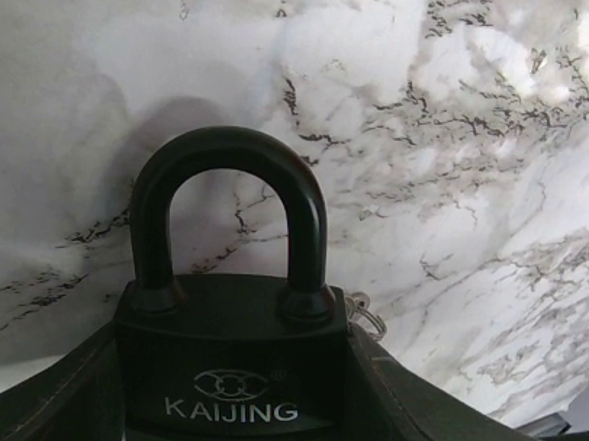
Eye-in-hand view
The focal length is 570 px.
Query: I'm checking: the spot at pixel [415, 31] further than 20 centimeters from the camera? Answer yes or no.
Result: No
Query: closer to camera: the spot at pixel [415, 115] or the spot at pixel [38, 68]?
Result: The spot at pixel [38, 68]
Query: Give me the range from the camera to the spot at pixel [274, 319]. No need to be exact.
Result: Roughly 13 centimeters
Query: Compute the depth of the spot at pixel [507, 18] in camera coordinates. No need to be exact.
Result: Roughly 16 centimeters
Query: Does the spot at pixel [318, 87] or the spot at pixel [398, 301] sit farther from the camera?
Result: The spot at pixel [398, 301]
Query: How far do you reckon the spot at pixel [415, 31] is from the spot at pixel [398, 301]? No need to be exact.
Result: Roughly 12 centimeters
